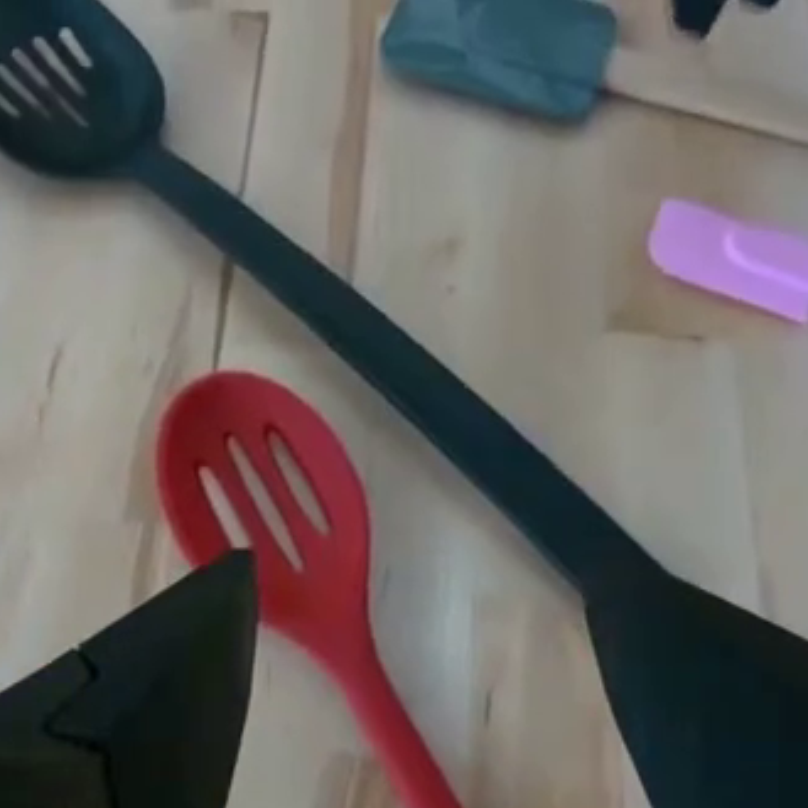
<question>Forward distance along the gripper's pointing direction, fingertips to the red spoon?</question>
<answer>It's 14.2 cm.</answer>
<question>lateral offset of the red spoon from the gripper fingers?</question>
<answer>Close to 4.8 cm to the left.</answer>
